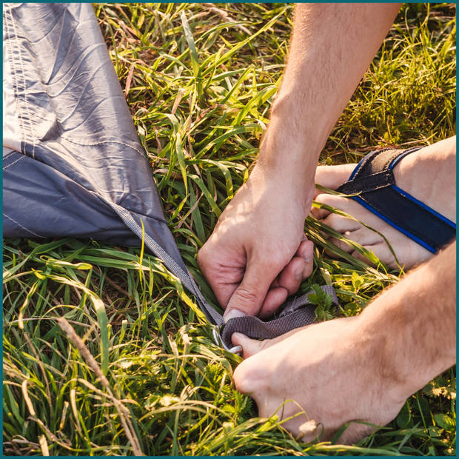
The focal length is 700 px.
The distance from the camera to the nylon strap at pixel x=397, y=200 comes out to 65.6cm.
